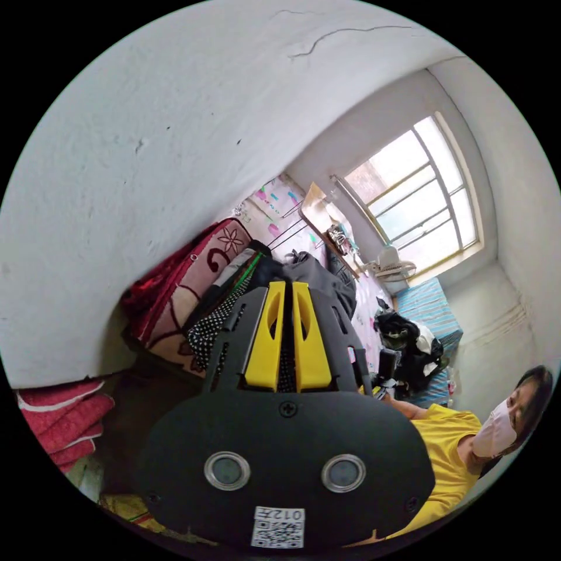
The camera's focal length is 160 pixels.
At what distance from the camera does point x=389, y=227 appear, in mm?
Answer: 3196 mm.
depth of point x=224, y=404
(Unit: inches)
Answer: 1.8 in.
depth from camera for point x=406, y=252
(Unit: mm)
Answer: 3384 mm.
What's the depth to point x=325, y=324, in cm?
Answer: 8.6 cm.
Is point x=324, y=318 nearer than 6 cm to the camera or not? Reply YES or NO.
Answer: NO.
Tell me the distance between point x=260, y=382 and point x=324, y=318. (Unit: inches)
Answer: 1.9 in.
